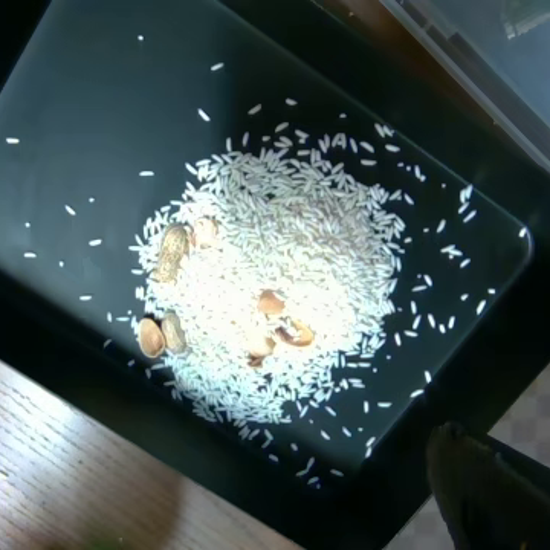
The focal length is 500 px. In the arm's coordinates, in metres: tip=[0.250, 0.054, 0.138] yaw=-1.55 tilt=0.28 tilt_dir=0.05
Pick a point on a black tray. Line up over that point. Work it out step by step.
Black tray: pixel (104, 92)
Where the gripper would land: (205, 292)
Error right in the picture ≈ -0.047 m
Error up in the picture ≈ 0.091 m
Picture right, in the arm's axes = (cos(yaw), sin(yaw)) = (cos(-1.55), sin(-1.55)) = (0.021, -1.000)
Picture up, in the arm's axes = (-sin(yaw), cos(yaw)) = (1.000, 0.021)
Move = error right × picture right + error up × picture up = -0.047 × (0.021, -1.000) + 0.091 × (1.000, 0.021) = (0.090, 0.049) m
Target = tip + move = (0.250, 0.054) + (0.090, 0.049) = (0.340, 0.103) m
Distance to move = √(0.090² + 0.049²) = 0.102 m
Already lined up (within 0.02 m)? 0.102 ≥ 0.02, so no
